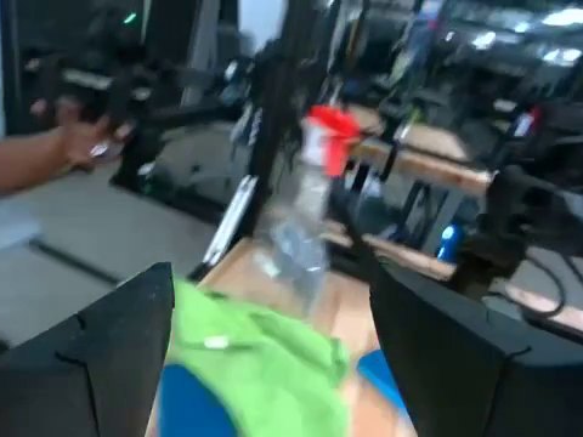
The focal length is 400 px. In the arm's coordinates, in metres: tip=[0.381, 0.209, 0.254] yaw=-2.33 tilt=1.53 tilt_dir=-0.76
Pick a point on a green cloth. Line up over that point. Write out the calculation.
Green cloth: at (269, 364)
Spot straight below the gripper: below the picture
Offset right in the picture ≈ 0.055 m
Offset up in the picture ≈ 0.230 m
Picture right, in the arm's axes = (cos(yaw), sin(yaw)) = (cos(-2.33), sin(-2.33)) = (-0.688, -0.725)
Picture up, in the arm's axes = (-sin(yaw), cos(yaw)) = (0.725, -0.688)
Move = offset right × picture right + offset up × picture up = 0.055 × (-0.688, -0.725) + 0.230 × (0.725, -0.688) = (0.129, -0.198) m
Target = tip + move = (0.381, 0.209) + (0.129, -0.198) = (0.510, 0.011) m
Length of the move = √(0.129² + (-0.198)²) = 0.236 m
Lined up before the move (within 0.02 m)? 0.236 ≥ 0.02, so no
